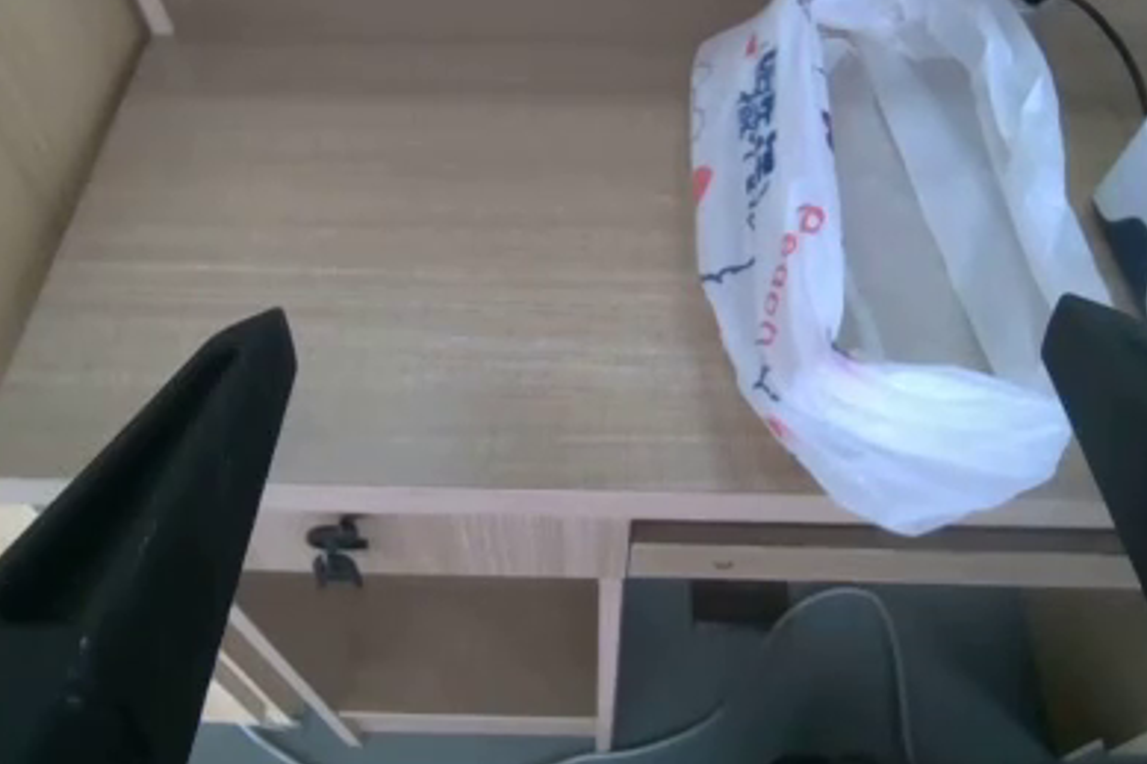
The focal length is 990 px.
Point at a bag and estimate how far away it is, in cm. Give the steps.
Location: (891, 243)
Edges: (705, 285), (1062, 194)
Apparent size = √((1062 - 705)² + (285 - 194)²) = 368 px
True size ≈ 18.3 cm
Distance = focal length · true size / apparent size = 990 · 18.3 / 368 = 49.2 cm
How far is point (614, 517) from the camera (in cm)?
50.0
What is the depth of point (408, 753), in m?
1.04
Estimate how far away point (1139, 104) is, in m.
0.58
